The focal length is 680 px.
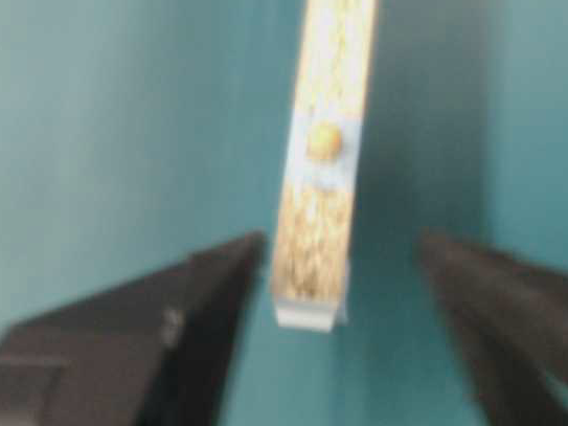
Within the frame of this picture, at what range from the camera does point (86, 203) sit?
197 mm

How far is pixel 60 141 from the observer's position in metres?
0.20

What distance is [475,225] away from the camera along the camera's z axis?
18.8cm

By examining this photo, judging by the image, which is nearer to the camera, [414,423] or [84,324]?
[84,324]

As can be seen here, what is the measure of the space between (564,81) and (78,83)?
146 mm

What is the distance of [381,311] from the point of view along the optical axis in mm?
182

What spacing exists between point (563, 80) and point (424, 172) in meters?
0.05

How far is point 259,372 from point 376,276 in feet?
0.13

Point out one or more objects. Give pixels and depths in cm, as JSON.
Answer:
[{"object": "rod", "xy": [325, 141], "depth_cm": 16.0}]

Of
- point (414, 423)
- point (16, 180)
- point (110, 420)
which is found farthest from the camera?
point (16, 180)

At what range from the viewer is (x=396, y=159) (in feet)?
0.64

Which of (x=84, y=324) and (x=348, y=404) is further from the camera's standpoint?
(x=348, y=404)

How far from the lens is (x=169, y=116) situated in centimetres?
20.4

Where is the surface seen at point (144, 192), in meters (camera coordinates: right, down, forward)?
(-0.040, -0.006, 0.197)

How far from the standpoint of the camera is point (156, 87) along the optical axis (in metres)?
0.21

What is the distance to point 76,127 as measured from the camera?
0.20 metres

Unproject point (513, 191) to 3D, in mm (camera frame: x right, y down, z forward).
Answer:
(64, -6, 190)

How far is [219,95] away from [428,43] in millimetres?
65
